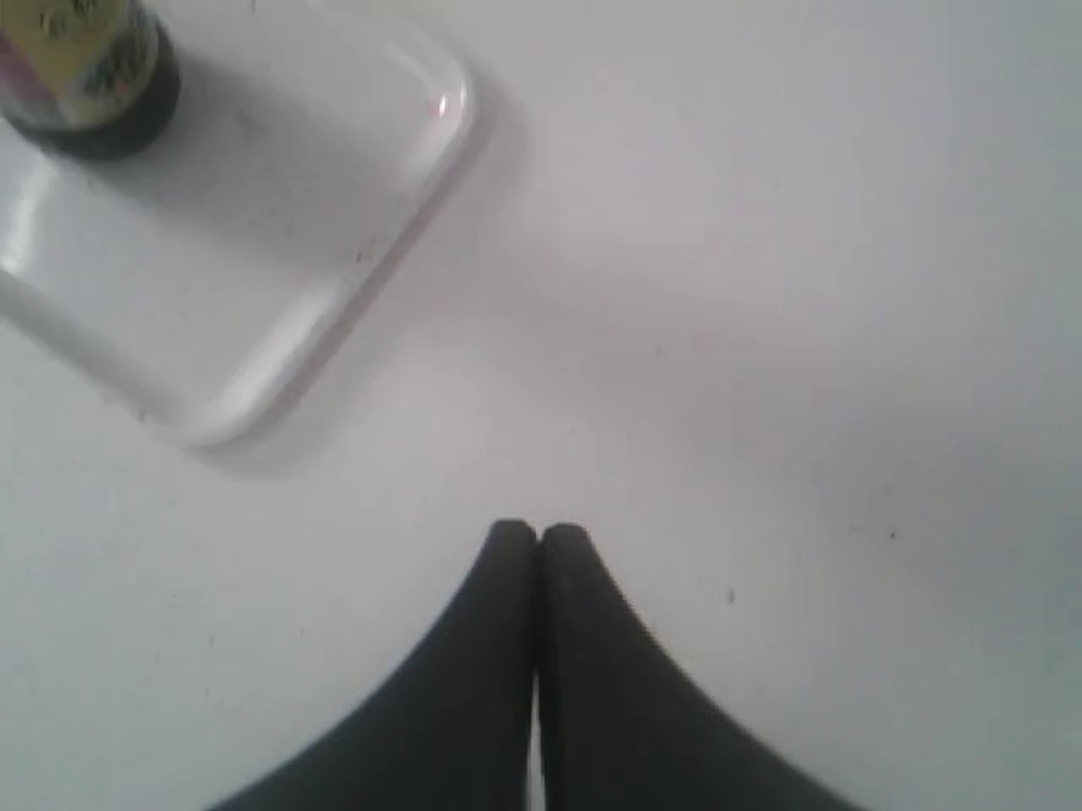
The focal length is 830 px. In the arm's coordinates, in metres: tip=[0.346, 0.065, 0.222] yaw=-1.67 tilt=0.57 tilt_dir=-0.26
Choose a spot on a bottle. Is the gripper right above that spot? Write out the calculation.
Bottle: pixel (88, 66)
Going straight down, the gripper lands at: (467, 559)
Offset right in the image: about -0.134 m
Offset up in the image: about 0.159 m
Image right, in the arm's axes = (cos(yaw), sin(yaw)) = (cos(-1.67), sin(-1.67)) = (-0.099, -0.995)
Image up, in the arm's axes = (-sin(yaw), cos(yaw)) = (0.995, -0.099)
Move = offset right * image right + offset up * image up = -0.134 * (-0.099, -0.995) + 0.159 * (0.995, -0.099) = (0.171, 0.118) m
Goal = tip + move = (0.346, 0.065) + (0.171, 0.118) = (0.517, 0.183) m
Length of the move = sqrt(0.171^2 + 0.118^2) = 0.208 m
Lined up (within 0.02 m)? 0.208 >= 0.02, so no
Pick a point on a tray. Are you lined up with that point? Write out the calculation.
Tray: pixel (186, 271)
Going straight down, the gripper lands at: (467, 559)
Offset right in the image: about -0.116 m
Offset up in the image: about 0.111 m
Image right, in the arm's axes = (cos(yaw), sin(yaw)) = (cos(-1.67), sin(-1.67)) = (-0.099, -0.995)
Image up, in the arm's axes = (-sin(yaw), cos(yaw)) = (0.995, -0.099)
Move = offset right * image right + offset up * image up = -0.116 * (-0.099, -0.995) + 0.111 * (0.995, -0.099) = (0.122, 0.104) m
Goal = tip + move = (0.346, 0.065) + (0.122, 0.104) = (0.468, 0.169) m
Length of the move = sqrt(0.122^2 + 0.104^2) = 0.160 m
Lined up (within 0.02 m)? 0.160 >= 0.02, so no
